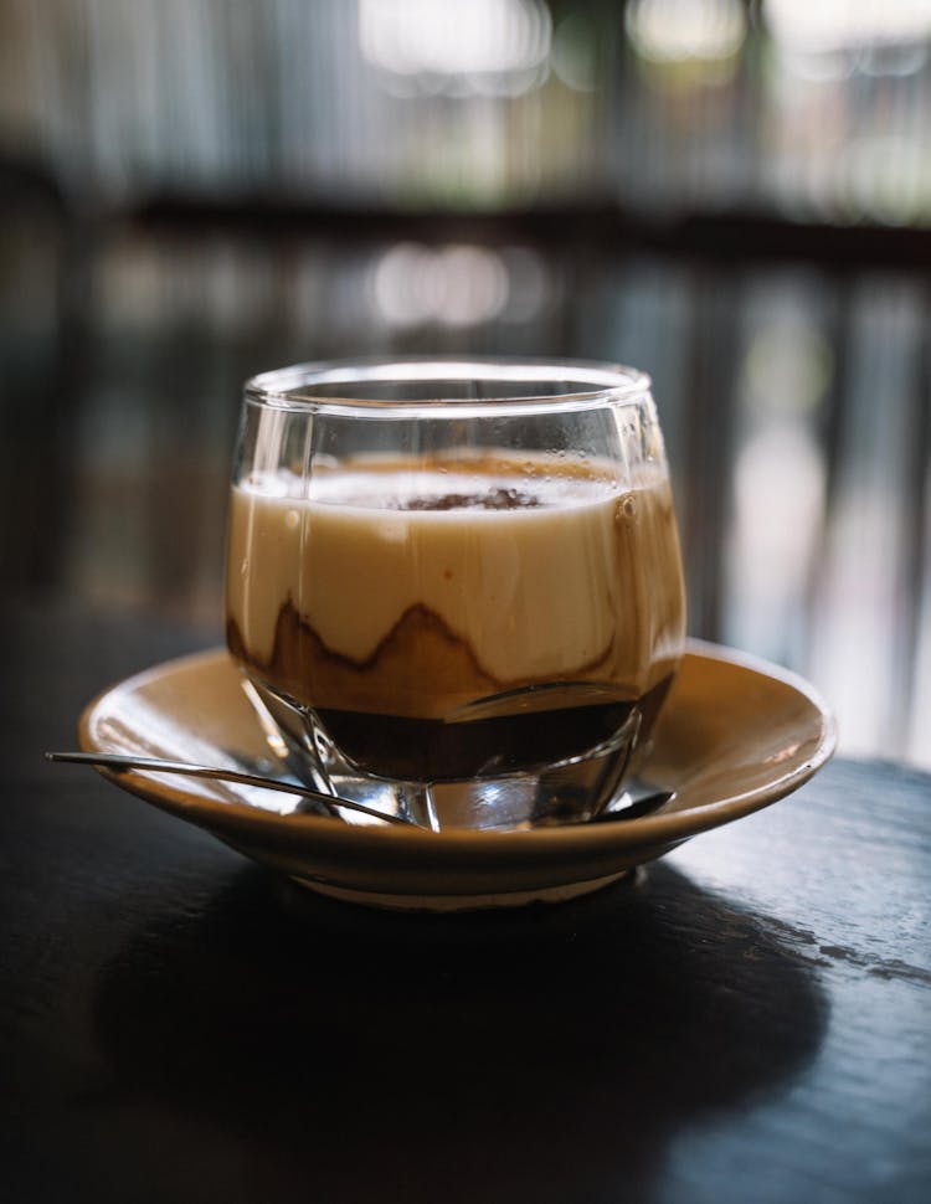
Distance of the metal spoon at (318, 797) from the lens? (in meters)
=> approx. 0.367 metres
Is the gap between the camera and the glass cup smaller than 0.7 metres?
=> yep
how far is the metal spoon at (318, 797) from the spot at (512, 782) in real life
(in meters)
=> approx. 0.038 metres
